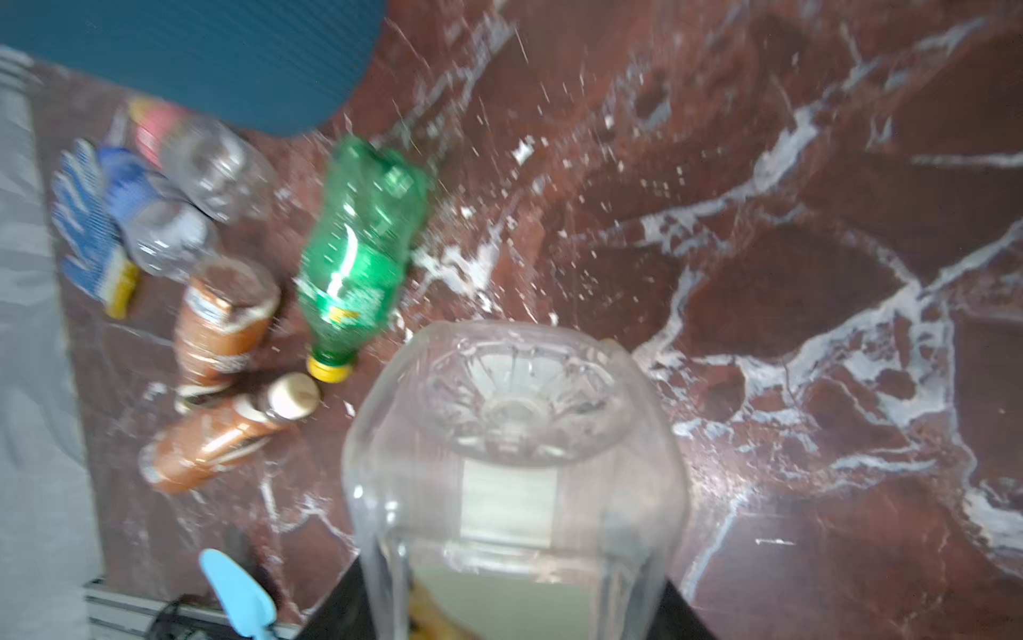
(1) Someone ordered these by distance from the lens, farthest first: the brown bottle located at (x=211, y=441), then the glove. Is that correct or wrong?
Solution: wrong
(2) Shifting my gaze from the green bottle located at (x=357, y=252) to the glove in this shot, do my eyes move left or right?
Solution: left
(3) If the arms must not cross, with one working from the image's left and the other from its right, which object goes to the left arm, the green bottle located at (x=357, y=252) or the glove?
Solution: the glove
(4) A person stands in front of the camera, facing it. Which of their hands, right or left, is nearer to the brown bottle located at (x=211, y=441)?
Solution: right
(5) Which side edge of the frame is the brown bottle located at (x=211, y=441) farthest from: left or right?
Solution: right
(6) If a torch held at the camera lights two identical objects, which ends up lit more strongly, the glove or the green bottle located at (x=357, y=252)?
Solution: the green bottle
